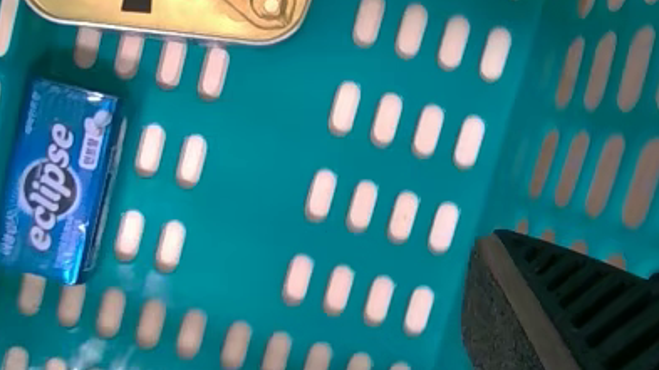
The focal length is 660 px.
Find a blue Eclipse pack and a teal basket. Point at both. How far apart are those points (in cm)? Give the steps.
Blue Eclipse pack: at (66, 151), depth ~ 25.2 cm
Teal basket: at (550, 42), depth ~ 25.3 cm
Gap in the image plane ~ 19.2 cm
Depth gap = 25.3 - 25.2 = 0.1 cm
Total distance = sqrt(gap in the image plane**2 + depth gap**2) = sqrt(19.2**2 + 0.1**2) = 19.2 cm
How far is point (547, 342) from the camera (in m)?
0.09
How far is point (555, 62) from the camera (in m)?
0.25
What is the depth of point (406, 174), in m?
0.27
